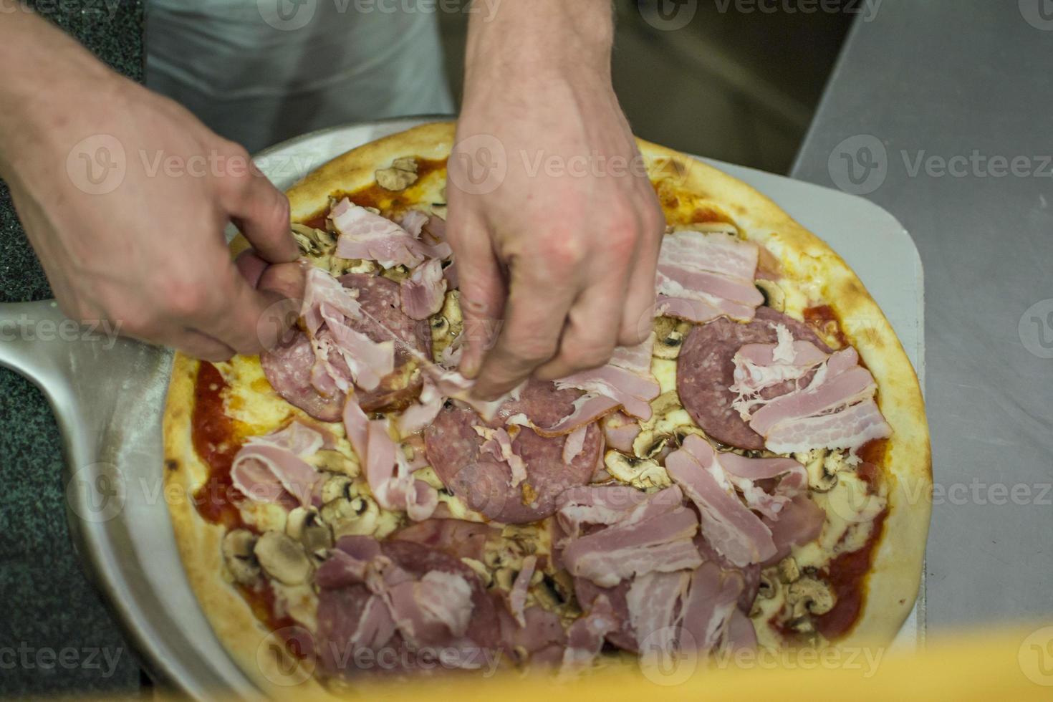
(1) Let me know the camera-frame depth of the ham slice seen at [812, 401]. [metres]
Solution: Approximately 0.506 m
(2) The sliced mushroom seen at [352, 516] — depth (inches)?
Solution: Approximately 18.6 in
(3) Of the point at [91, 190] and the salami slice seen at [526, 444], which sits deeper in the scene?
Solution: The salami slice seen at [526, 444]
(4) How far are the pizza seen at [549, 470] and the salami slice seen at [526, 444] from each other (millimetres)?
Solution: Approximately 17 mm
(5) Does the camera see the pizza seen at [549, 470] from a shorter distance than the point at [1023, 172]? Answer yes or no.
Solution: Yes
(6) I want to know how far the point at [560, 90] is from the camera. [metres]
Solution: Approximately 0.395 m
